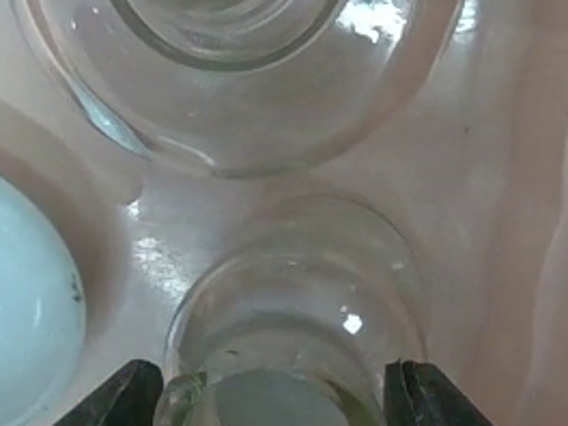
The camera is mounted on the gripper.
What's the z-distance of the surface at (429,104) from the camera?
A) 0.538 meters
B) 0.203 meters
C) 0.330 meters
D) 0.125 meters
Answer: B) 0.203 meters
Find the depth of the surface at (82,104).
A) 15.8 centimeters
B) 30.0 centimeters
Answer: A) 15.8 centimeters
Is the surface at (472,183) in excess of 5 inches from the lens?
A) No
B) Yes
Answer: B) Yes
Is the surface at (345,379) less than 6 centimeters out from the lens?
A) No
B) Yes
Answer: A) No
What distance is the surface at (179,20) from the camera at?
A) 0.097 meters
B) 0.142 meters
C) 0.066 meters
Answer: B) 0.142 meters
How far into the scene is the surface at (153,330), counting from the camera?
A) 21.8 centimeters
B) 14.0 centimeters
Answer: A) 21.8 centimeters
